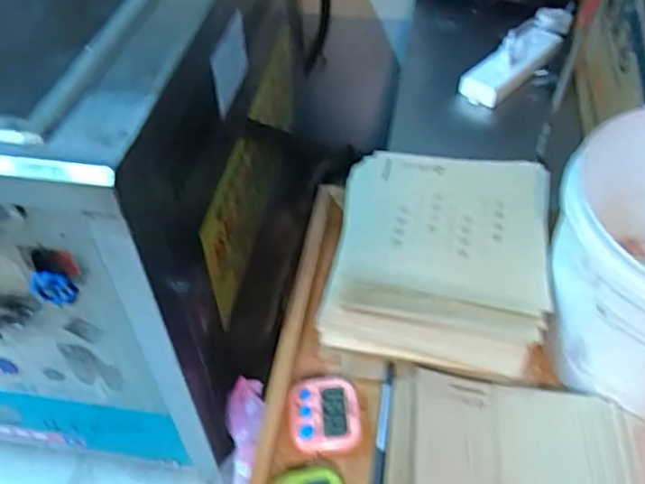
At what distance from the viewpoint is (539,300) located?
506 millimetres

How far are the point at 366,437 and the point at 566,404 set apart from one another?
0.568 ft

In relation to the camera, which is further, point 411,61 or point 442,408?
point 411,61

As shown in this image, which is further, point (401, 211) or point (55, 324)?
point (55, 324)

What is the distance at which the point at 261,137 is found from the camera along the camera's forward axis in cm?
105.7

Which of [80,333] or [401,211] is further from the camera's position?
[80,333]

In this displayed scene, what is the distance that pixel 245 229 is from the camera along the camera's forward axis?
1.086m

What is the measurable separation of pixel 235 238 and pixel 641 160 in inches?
26.29

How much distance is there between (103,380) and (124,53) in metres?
0.523

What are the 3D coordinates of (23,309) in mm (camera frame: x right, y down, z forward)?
(-431, 97, 869)

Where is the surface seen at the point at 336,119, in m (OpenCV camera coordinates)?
(0.039, -0.347, 1.713)

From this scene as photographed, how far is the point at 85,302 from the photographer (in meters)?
0.770

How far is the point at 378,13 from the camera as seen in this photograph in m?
1.435

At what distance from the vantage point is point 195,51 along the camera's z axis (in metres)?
0.728

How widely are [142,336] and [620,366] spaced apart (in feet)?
1.821

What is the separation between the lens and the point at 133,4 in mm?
796

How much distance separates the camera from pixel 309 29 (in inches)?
59.41

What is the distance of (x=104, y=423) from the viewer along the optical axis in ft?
3.576

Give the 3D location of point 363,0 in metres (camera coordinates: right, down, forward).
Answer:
(0.096, -0.570, 1.425)

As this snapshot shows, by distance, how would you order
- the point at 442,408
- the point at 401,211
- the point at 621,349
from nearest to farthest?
1. the point at 621,349
2. the point at 442,408
3. the point at 401,211

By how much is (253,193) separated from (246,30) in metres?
0.280

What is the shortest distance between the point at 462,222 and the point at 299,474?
10.32 inches

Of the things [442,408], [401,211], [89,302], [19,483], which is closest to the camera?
[442,408]
